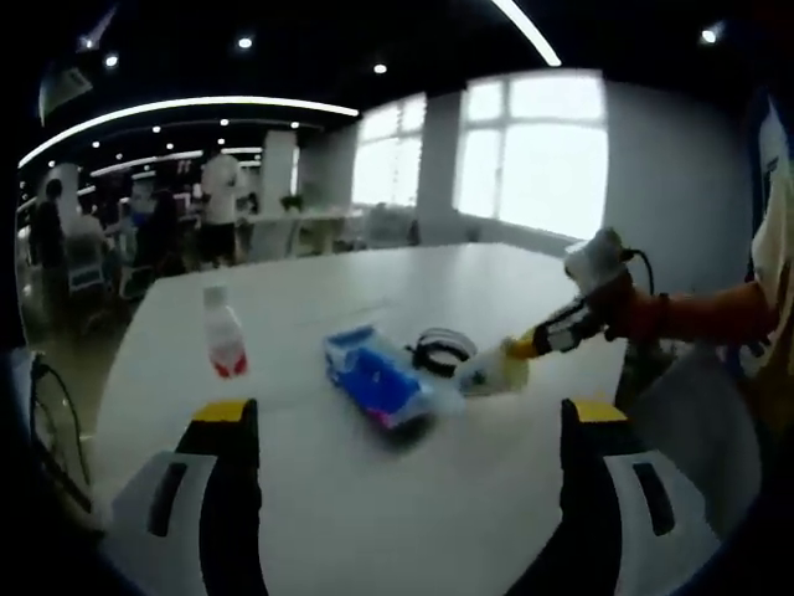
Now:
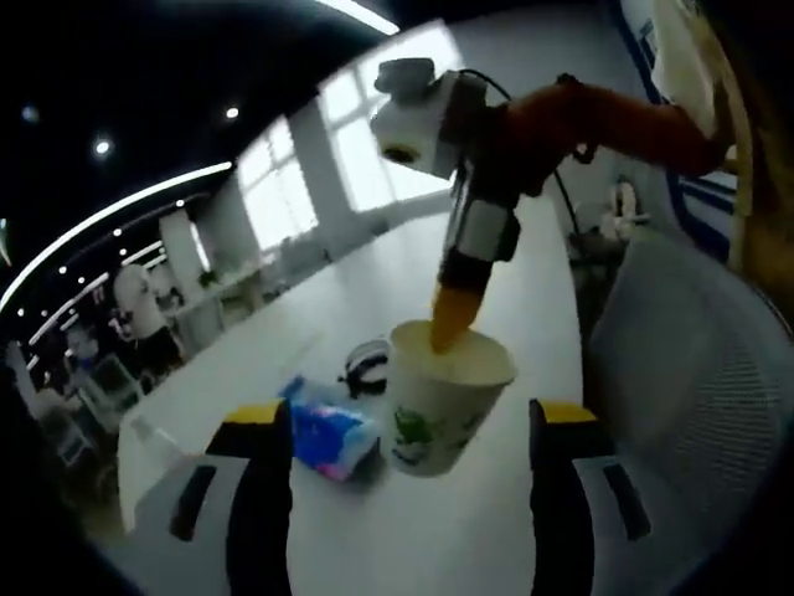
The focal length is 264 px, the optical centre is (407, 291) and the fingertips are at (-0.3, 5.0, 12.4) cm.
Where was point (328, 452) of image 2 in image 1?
[385, 402]
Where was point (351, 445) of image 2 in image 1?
[412, 404]
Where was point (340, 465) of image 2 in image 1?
[394, 416]
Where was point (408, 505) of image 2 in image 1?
[444, 472]
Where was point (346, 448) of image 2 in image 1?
[408, 405]
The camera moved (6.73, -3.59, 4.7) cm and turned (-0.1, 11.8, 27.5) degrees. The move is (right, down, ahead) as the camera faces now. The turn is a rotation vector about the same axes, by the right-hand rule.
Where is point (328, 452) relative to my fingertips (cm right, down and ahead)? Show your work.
In image 1: (385, 402)
Lens distortion: too large to triangulate
Estimated depth ≈ 24.4 cm
Right of the camera ≈ -8.8 cm
Down from the camera ≈ 18.0 cm
Offset = (right, down, depth) - fingertips = (-8.8, 18.0, 24.4) - (-0.3, 5.0, 12.4) = (-8.5, 13.0, 12.0) cm
Between the fingers? no
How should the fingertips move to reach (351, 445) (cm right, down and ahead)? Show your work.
In image 1: (412, 404)
Lens distortion: too large to triangulate
Estimated depth ≈ 23.3 cm
Right of the camera ≈ -5.7 cm
Down from the camera ≈ 15.8 cm
Offset = (right, down, depth) - fingertips = (-5.7, 15.8, 23.3) - (-0.3, 5.0, 12.4) = (-5.4, 10.8, 10.9) cm
Between the fingers? no
